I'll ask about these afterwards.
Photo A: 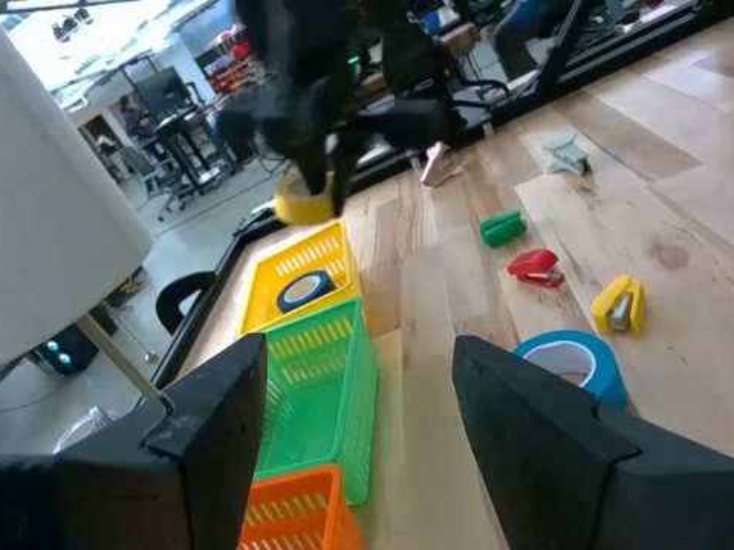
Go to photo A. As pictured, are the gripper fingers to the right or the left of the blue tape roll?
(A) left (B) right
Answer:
A
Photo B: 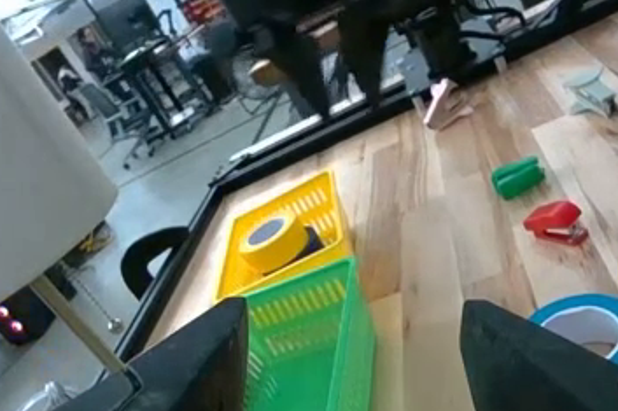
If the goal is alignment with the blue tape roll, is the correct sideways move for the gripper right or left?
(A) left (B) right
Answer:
B
